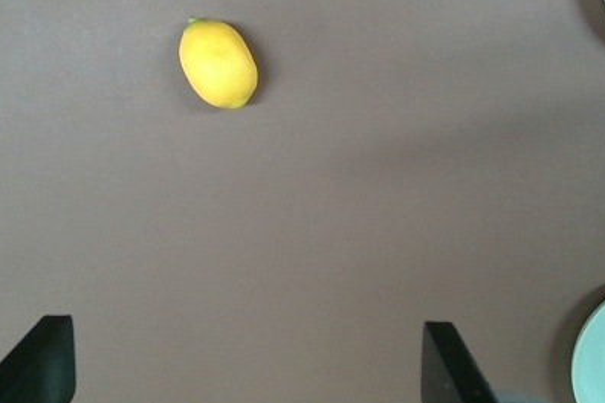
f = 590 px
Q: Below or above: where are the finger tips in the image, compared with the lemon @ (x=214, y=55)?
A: below
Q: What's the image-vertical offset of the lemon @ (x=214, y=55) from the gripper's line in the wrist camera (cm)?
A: 9.3 cm up
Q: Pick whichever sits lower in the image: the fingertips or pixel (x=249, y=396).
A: pixel (x=249, y=396)
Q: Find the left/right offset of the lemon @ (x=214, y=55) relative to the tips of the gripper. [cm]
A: 5.3 cm to the left
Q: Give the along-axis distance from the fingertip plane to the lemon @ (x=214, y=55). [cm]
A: 36.9 cm
